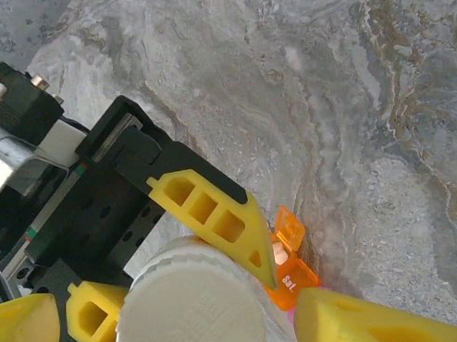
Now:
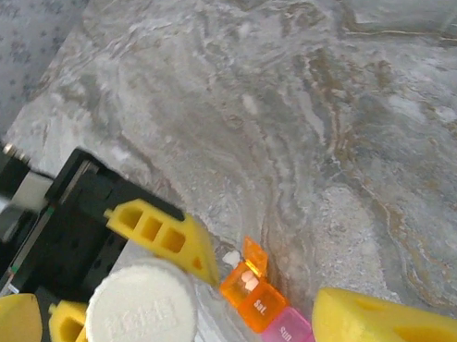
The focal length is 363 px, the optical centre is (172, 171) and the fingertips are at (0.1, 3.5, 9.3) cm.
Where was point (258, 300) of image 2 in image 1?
[287, 276]
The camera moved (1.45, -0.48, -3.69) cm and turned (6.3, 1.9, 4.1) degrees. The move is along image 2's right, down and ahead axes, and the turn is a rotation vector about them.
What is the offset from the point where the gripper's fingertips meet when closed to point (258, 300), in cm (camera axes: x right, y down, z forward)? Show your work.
In image 1: (287, 276)
Lens distortion: small
With the camera's turn undone = (287, 276) rotated by (-6.3, -1.9, -4.1) degrees = (287, 311)
Parallax in x = 287 - 258 = 29 px
Pixels from centre = 287 - 172 = 115 px
Depth = (focal length · move right - pixels from centre · move ahead) / parallax = (363 · 1.45 - 115 · (-3.69)) / 29 = (526.35 - (-424.35)) / 29 = 950.7 / 29 = 32.8 cm
Right of the camera = (x - centre x) · depth / focal length = (258 - 172) · 32.8 / 363 = 7.8 cm
Down from the camera = (y - centre y) · depth / focal length = (300 - 171) · 32.8 / 363 = 11.7 cm
From the fingertips = (right, down, depth) - fingertips = (7.8, 11.7, 32.8) - (0.1, 3.5, 9.3) = (7.7, 8.2, 23.5) cm
Would the fingertips close on that exact spot? no
